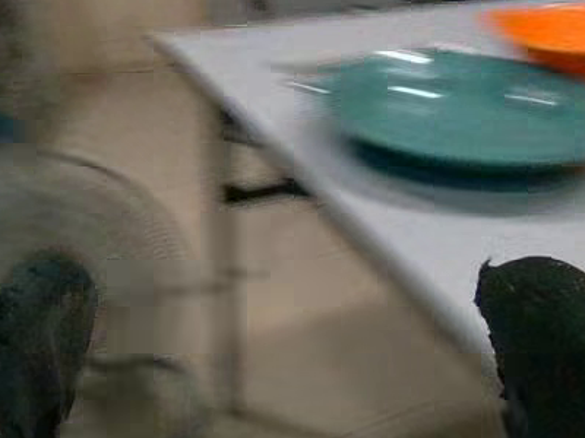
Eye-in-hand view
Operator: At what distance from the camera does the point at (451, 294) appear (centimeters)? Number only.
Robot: 31.0
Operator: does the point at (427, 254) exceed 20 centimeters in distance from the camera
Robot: yes
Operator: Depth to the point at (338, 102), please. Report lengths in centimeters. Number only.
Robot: 46.5
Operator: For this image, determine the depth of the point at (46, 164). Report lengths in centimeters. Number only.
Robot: 85.1
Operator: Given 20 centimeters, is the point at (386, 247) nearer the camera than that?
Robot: no
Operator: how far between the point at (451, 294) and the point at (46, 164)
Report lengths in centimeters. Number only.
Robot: 70.9
